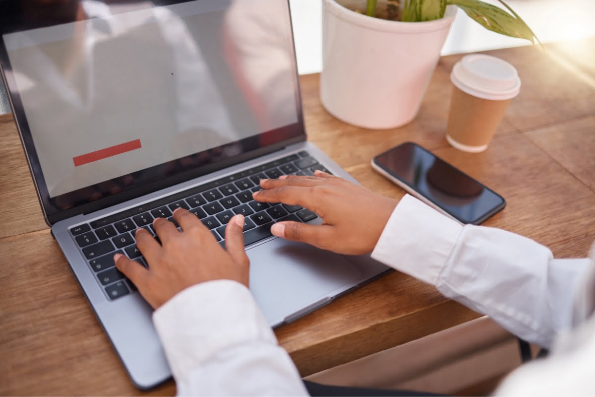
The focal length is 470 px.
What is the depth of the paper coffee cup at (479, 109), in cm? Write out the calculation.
Edges: (480, 53), (480, 152)
Real size across the line of sight ≈ 15.9 cm
Apparent size = 152 - 53 = 99 px
Distance = focal length * real size / apparent size = 470 * 15.9 / 99 = 75.5 cm
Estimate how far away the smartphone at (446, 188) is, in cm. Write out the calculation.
Edges: (384, 151), (492, 216)
Real size across the line of sight ≈ 19.2 cm
Apparent size = sqrt((492 - 384)^2 + (216 - 151)^2) = 126 px
Distance = focal length * real size / apparent size = 470 * 19.2 / 126 = 71.6 cm
